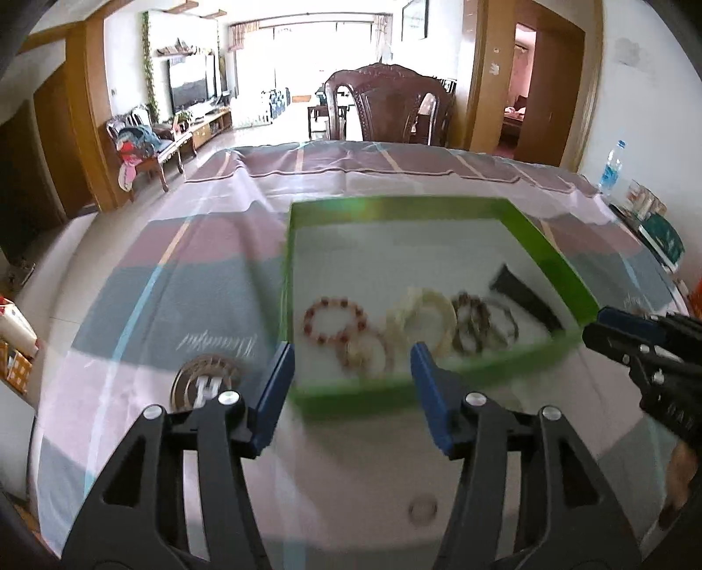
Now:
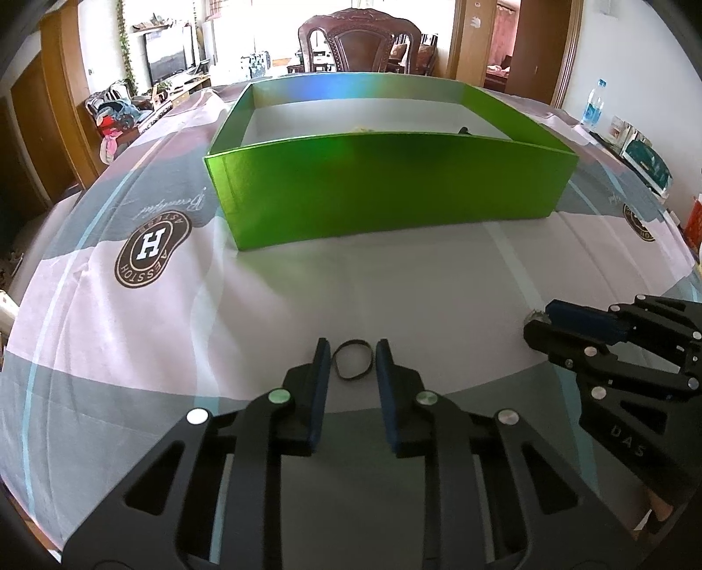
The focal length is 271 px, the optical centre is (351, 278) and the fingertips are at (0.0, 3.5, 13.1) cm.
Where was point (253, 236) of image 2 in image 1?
[317, 410]
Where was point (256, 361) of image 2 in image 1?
[335, 522]
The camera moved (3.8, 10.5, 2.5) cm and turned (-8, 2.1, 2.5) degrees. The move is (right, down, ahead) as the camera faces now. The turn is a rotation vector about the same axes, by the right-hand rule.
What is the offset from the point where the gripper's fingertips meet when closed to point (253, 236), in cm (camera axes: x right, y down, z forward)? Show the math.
Same point in image 1: (317, 410)
Lens distortion: too large to triangulate
Estimated depth ~ 16.3 cm
Right of the camera ~ -6.2 cm
Down from the camera ~ -2.6 cm
From the fingertips = (right, down, depth) - fingertips = (-6.2, -2.6, 16.3) - (0.0, 3.5, 13.1) = (-6.2, -6.1, 3.2) cm
Between the fingers? no
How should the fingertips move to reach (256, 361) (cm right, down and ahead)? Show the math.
Same point in image 1: (335, 522)
Lens distortion: too large to triangulate
Estimated depth ~ 12.7 cm
Right of the camera ~ -4.9 cm
Down from the camera ~ 4.3 cm
From the fingertips = (right, down, depth) - fingertips = (-4.9, 4.3, 12.7) - (0.0, 3.5, 13.1) = (-4.9, 0.8, -0.4) cm
Between the fingers? maybe
